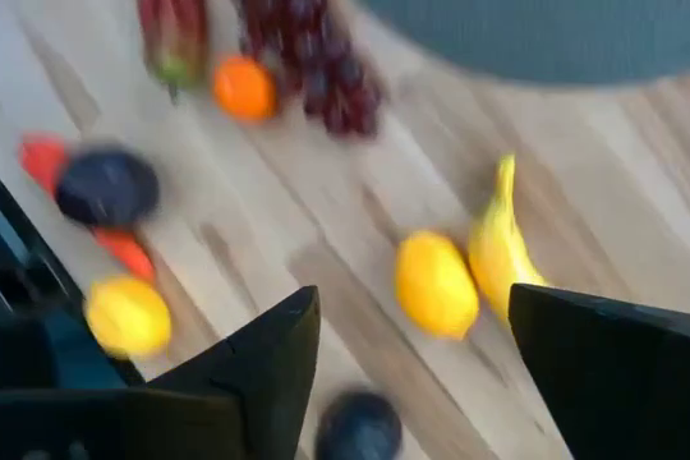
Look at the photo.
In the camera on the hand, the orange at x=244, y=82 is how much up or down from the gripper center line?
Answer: Up by 52mm
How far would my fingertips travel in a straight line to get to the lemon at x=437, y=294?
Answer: 133mm
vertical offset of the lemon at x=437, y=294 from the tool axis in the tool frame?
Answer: Down by 62mm
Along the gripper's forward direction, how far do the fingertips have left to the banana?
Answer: 122mm
